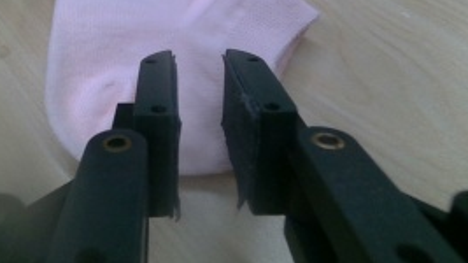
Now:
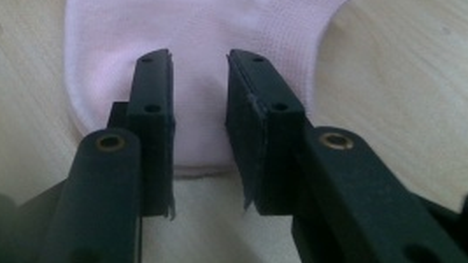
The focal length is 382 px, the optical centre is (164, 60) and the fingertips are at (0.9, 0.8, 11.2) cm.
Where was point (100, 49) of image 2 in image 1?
[80, 75]
